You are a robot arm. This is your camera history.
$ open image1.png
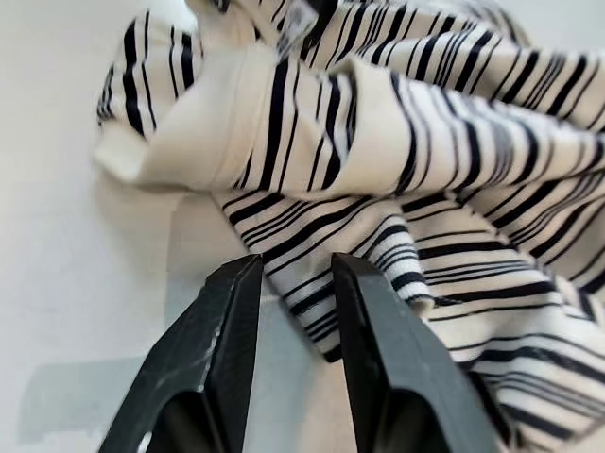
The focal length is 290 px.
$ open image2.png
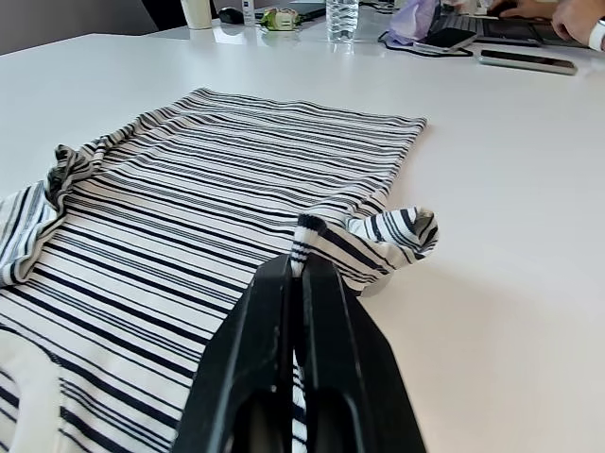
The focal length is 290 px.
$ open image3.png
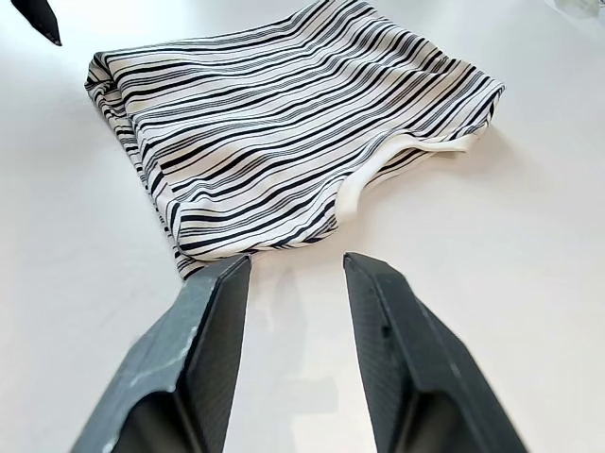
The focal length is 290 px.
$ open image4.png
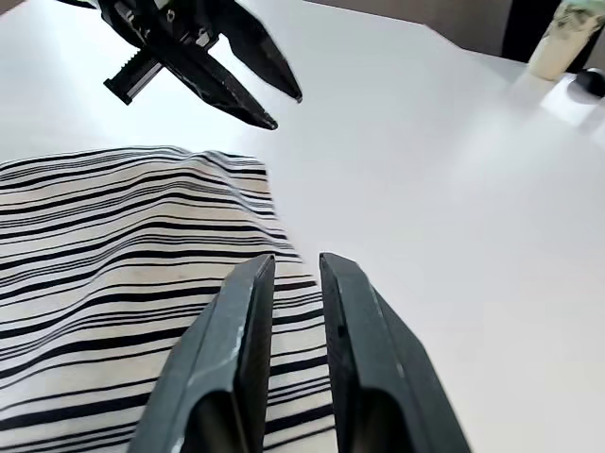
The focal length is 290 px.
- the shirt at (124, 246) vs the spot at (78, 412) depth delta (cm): 5.2
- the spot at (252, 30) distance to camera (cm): 16.8
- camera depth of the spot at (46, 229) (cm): 17.1
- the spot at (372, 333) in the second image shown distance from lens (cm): 6.3
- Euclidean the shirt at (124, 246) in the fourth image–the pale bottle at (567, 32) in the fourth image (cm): 82.8
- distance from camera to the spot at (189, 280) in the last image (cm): 16.3
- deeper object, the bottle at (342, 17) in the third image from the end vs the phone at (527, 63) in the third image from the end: bottle
